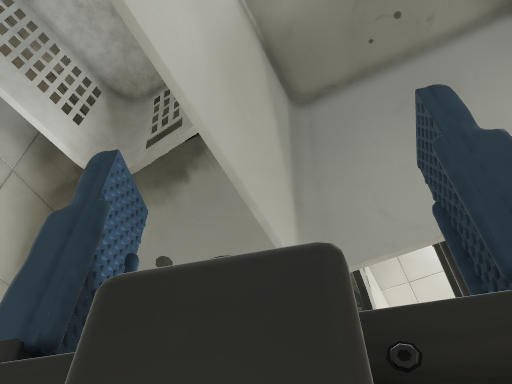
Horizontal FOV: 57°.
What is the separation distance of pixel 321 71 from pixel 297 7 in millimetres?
94

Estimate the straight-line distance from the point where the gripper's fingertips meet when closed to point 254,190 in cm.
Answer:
24.9

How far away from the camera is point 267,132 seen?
510mm

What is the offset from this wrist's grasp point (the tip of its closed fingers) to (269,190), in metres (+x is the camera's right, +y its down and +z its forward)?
(0.008, 0.011, 0.288)

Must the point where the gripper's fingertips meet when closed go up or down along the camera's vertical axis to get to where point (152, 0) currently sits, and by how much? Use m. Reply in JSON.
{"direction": "up", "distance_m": 0.126}

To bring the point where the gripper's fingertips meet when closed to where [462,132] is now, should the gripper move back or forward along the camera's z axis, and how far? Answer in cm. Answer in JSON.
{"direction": "back", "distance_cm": 3.9}

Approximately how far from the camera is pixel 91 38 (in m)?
1.17

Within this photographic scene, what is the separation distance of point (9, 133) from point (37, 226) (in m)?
0.24

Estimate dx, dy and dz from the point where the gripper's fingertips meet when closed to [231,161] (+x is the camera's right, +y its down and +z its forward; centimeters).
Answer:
(-2.4, -1.2, 22.1)

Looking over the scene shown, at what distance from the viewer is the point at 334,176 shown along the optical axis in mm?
545

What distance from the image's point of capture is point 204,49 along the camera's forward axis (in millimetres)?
410

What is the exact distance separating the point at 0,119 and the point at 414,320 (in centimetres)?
125.6

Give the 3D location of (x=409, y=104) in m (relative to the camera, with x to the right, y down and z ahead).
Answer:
(0.185, -0.106, 0.572)

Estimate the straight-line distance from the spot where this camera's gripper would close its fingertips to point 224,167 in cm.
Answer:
22.0

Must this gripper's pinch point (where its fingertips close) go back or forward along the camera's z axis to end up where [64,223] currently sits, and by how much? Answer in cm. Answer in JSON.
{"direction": "back", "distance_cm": 3.1}

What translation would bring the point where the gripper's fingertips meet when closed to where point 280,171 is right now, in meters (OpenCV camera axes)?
(0.022, -0.010, 0.347)

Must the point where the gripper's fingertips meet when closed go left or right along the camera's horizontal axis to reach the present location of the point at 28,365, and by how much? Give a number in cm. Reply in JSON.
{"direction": "left", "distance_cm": 4.3}

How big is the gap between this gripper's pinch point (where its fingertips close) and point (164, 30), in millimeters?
224

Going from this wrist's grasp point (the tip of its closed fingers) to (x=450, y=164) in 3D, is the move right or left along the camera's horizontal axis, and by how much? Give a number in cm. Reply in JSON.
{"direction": "right", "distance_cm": 4.2}

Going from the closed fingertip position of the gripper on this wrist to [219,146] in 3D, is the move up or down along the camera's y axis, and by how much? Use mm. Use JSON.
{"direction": "up", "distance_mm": 23}
